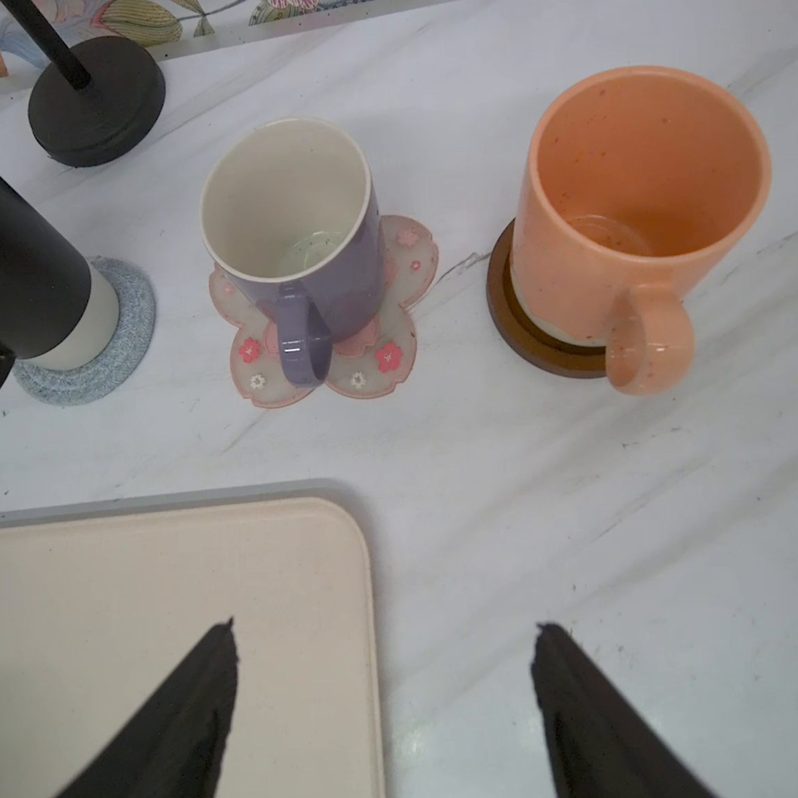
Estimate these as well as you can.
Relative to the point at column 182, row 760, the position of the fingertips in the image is higher.
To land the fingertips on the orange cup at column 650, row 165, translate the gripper 0.135 metres right, 0.078 metres up and 0.187 metres forward.
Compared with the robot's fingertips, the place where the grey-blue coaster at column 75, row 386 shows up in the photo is higher.
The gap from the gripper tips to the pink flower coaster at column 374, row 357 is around 0.205 metres.
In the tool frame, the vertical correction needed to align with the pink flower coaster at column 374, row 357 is 0.024 metres down.
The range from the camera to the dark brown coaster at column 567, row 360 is 0.259 metres.
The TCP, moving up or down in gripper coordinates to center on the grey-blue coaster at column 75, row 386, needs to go 0.049 metres down.
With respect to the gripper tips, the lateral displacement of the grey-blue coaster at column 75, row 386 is 0.200 metres left.
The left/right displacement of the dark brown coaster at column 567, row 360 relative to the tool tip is 0.107 metres right.
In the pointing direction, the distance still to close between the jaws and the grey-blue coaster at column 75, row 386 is 0.216 metres.
